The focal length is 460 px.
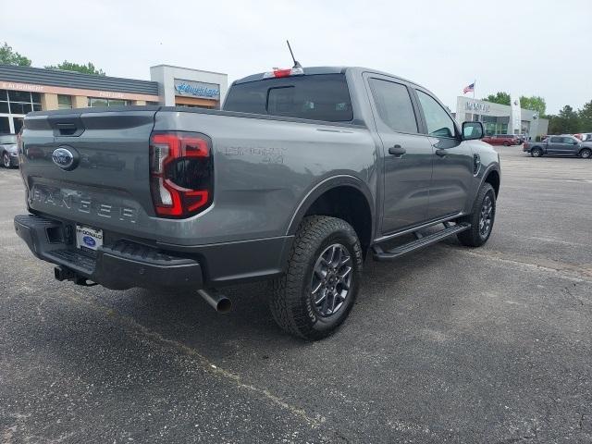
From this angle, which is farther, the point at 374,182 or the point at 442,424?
the point at 374,182

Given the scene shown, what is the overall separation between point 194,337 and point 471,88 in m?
46.3

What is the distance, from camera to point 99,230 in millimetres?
2686

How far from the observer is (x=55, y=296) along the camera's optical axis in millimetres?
3912

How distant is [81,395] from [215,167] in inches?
55.7

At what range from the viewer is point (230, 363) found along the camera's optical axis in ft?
9.28

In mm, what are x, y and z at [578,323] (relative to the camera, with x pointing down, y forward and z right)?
(757, 3461, 2111)

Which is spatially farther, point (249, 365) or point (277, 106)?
point (277, 106)

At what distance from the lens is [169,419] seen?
7.50ft

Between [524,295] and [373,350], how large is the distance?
1.83 meters

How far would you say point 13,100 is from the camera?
28.4 meters

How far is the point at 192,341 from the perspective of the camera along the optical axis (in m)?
3.12

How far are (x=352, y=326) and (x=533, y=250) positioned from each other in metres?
3.42

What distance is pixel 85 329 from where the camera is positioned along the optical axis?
327cm

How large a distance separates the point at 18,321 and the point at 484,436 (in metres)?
3.17

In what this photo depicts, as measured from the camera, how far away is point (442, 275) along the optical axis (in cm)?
466

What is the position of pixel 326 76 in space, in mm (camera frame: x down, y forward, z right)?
(-1179, 3748, 251)

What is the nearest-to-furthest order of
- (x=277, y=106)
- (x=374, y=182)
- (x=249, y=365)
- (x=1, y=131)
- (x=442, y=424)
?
(x=442, y=424), (x=249, y=365), (x=374, y=182), (x=277, y=106), (x=1, y=131)

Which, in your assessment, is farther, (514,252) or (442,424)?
(514,252)

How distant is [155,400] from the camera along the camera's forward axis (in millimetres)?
2451

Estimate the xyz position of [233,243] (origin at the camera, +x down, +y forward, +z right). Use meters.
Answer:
(0.11, 2.45, -0.33)

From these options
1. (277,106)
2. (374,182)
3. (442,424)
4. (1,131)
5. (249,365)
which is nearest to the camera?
(442,424)

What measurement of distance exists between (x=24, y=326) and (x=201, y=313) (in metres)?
1.23
